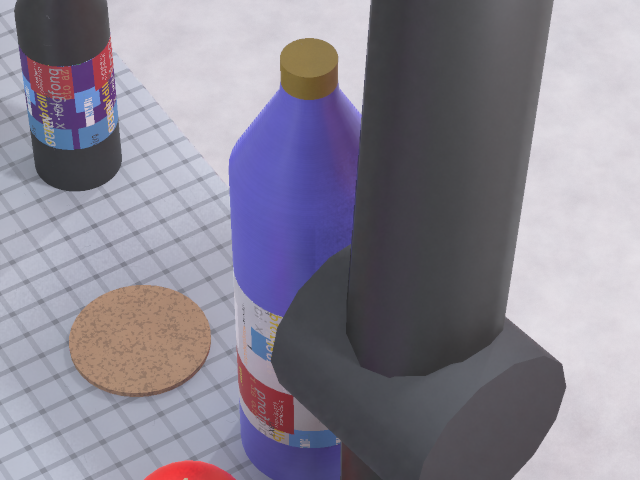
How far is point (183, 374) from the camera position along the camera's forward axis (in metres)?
1.398

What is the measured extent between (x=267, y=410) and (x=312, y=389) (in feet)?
0.561

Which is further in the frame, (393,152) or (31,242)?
(31,242)

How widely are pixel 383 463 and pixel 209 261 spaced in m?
0.389

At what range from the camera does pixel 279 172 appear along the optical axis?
1.167 meters

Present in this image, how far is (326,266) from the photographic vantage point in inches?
44.57

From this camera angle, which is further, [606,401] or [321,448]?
[606,401]

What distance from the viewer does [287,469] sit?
4.373 ft

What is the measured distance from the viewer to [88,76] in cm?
144.1

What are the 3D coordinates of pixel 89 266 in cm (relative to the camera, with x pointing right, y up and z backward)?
(-15.2, -1.7, -146.6)

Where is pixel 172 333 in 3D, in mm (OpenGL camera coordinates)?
(-94, -60, -1421)

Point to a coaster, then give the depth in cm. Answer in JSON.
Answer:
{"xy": [140, 340], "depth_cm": 141.7}

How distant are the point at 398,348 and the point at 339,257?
7.5 cm

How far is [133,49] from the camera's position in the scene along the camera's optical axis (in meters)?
2.653

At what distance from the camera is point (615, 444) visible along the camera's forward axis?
7.381 ft

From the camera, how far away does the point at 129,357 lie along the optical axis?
4.619 ft

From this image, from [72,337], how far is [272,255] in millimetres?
264

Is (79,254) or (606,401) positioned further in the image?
(606,401)
